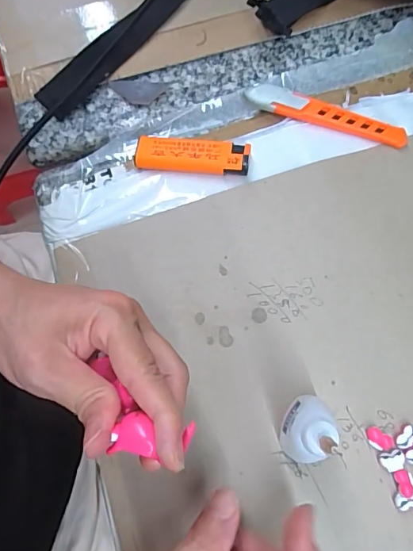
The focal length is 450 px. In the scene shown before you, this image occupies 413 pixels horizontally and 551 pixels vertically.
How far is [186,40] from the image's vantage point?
1.101ft

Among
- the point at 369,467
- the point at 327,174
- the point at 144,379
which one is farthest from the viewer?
the point at 327,174

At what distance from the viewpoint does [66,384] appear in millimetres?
210

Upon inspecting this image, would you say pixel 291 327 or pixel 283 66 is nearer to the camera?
pixel 291 327

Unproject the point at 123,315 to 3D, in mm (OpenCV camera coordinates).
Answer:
(-40, 19, 219)

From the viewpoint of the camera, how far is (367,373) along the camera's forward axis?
0.286m

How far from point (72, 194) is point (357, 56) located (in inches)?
9.66

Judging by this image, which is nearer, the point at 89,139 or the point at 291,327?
the point at 291,327

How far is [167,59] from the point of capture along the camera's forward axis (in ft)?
1.099

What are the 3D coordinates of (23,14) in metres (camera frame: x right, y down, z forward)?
(-0.147, -0.209, 0.344)

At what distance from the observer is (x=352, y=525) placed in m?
0.270

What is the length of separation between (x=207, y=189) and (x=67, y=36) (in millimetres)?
164

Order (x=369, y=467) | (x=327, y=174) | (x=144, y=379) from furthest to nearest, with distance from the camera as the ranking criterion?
(x=327, y=174) > (x=369, y=467) > (x=144, y=379)

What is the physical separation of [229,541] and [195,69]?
0.310 metres

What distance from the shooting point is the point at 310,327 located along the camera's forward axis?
0.962ft

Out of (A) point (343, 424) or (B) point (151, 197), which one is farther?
(B) point (151, 197)

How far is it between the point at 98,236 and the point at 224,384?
13.0 cm

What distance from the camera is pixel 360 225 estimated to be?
30.5 centimetres

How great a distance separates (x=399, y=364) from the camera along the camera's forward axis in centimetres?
28.6

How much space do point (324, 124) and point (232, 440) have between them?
22.5cm

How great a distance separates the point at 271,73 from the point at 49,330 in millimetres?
252

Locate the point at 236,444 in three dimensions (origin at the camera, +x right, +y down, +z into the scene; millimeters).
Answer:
(19, 101, 279)

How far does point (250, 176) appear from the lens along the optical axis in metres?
0.312
